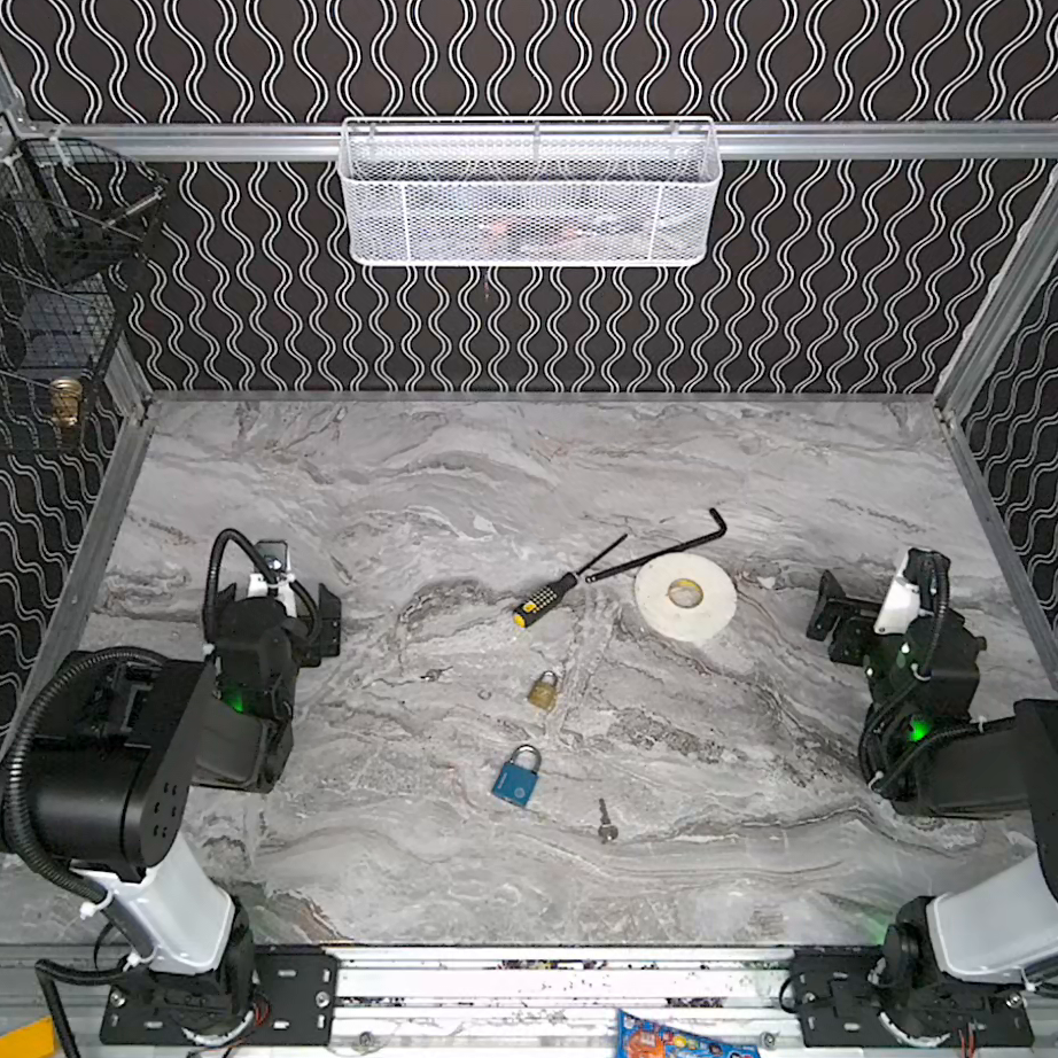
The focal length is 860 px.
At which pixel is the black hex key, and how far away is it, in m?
(714, 514), 1.096 m
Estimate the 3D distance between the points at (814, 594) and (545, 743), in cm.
37.5
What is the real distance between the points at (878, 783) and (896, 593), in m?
0.190
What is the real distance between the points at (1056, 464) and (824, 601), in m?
0.412
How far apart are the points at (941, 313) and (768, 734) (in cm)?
63.1
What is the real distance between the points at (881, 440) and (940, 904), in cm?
67.6
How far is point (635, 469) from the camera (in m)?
1.151
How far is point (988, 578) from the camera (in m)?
1.037
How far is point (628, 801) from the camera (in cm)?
87.0
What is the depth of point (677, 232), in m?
0.904
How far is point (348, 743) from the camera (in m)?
0.912
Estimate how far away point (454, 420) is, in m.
1.194
